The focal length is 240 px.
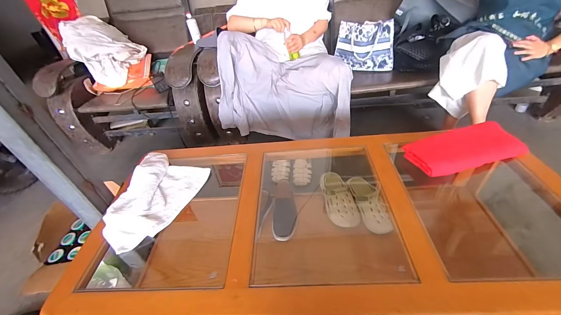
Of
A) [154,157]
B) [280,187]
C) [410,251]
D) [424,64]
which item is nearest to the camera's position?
[410,251]

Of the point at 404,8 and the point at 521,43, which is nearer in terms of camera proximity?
the point at 521,43

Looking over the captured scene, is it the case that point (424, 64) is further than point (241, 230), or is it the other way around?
point (424, 64)

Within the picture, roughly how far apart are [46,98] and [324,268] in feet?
5.140

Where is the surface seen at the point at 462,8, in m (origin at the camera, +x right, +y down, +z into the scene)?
(0.887, -0.725, 1.190)

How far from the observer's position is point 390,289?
1.576 feet

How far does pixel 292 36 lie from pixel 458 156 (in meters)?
0.932

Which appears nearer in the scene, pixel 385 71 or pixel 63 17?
pixel 385 71

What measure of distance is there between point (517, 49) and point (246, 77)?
115.4cm

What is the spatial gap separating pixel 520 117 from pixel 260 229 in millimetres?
1698

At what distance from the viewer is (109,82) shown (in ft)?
4.824

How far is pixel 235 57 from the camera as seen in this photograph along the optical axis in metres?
1.122

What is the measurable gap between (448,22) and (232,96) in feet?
3.638

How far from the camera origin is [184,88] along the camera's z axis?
122.6 centimetres

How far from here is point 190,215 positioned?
3.522 ft

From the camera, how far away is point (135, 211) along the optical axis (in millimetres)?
661

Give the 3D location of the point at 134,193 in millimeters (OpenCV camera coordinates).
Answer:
(-421, 103, 704)

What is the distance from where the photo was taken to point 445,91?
105.1cm

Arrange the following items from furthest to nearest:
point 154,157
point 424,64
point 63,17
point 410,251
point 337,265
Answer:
point 63,17, point 424,64, point 337,265, point 154,157, point 410,251

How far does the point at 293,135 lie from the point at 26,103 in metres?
1.053

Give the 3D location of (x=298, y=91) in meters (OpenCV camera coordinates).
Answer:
(0.087, -0.327, 1.205)

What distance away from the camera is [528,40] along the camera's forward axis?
3.302 ft

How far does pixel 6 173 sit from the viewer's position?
4.448 feet
